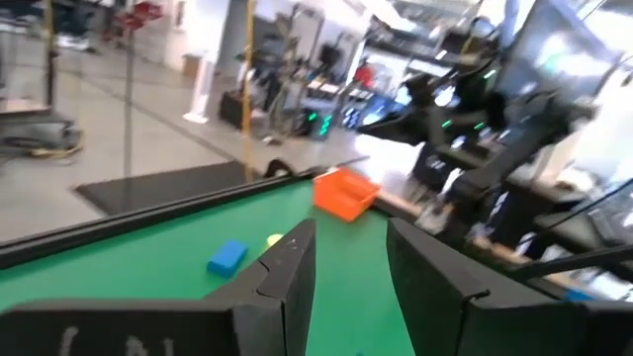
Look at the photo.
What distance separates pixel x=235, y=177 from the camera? 292.9 centimetres
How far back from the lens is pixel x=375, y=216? 73.0 centimetres
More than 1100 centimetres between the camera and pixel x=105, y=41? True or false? false
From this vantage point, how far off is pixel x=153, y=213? 45.3 centimetres
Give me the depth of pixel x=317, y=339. 34.5 centimetres
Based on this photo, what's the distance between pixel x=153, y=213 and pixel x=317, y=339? 28.6 centimetres
